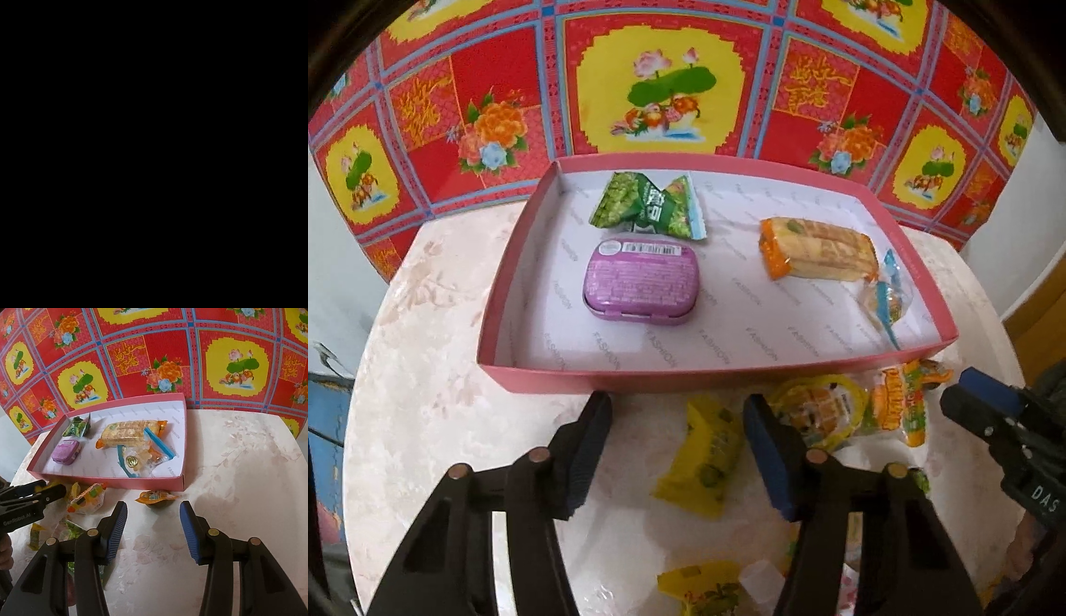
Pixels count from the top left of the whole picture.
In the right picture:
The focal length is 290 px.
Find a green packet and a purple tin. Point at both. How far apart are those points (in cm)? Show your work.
Green packet: at (646, 207), depth ≈ 16.1 cm
Purple tin: at (643, 282), depth ≈ 14.2 cm
Offset in the image plane ≈ 4.8 cm
Depth offset = 16.1 − 14.2 = 1.9 cm
Straight-line distance = √(offset in the image plane² + depth offset²) = √(4.8² + 1.9²) = 5.2 cm
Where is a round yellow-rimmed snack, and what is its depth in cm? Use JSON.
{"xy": [819, 412], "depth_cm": 11.1}
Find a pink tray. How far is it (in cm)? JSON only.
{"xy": [639, 376], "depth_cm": 10.5}
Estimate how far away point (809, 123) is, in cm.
17.4
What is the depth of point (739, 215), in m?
0.21
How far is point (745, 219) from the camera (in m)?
0.20
